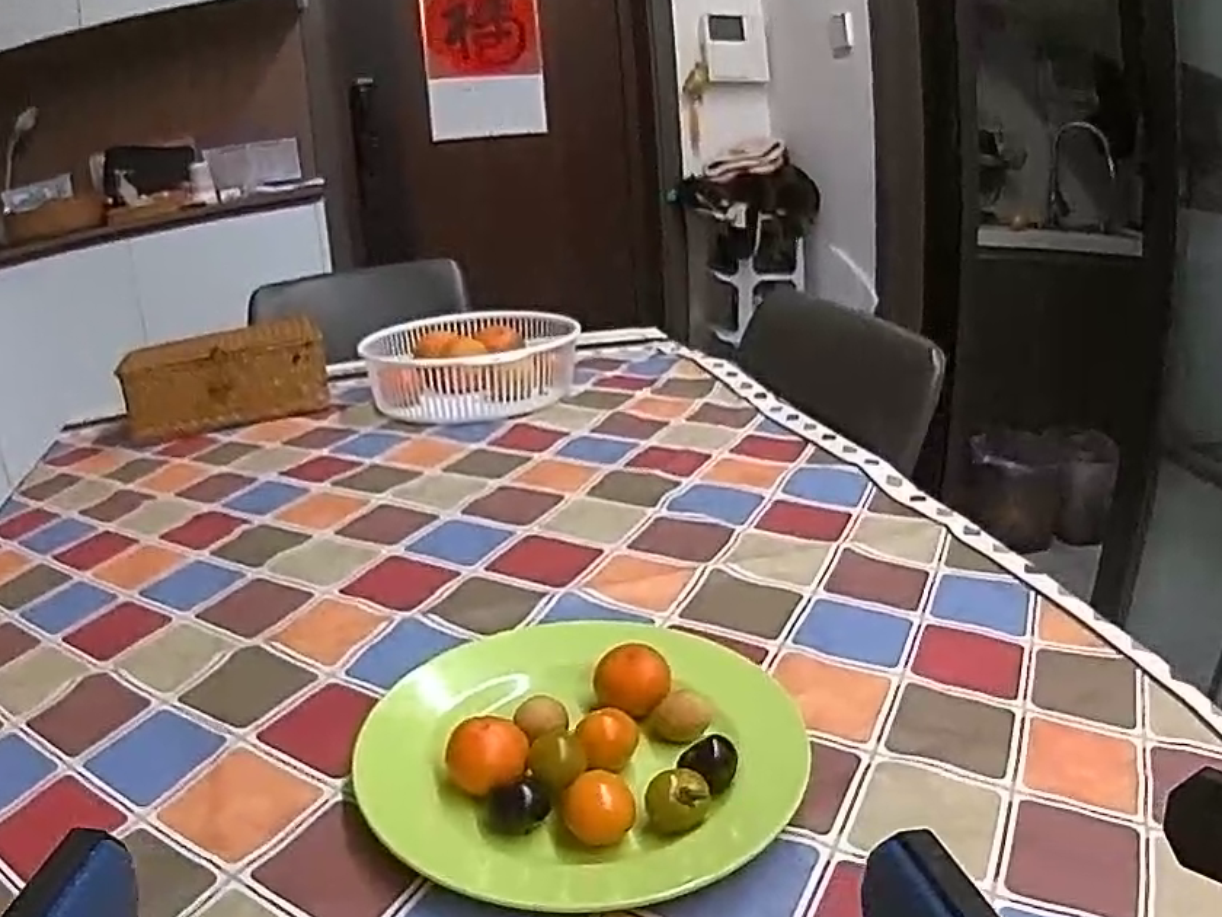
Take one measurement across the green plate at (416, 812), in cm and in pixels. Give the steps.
Real size ≈ 21.5 cm
Edge pixels: (352, 767), (809, 767)
Apparent size = 809 − 352 = 457 px
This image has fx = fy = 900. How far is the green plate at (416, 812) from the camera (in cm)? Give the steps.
Distance from the camera = focal length × real size / apparent size = 900 × 21.5 / 457 = 42.3 cm
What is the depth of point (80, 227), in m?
1.84
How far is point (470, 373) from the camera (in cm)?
94.6
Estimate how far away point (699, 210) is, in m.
2.18
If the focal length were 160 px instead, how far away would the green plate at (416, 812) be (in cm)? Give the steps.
Distance from the camera = focal length × real size / apparent size = 160 × 21.5 / 457 = 7.5 cm
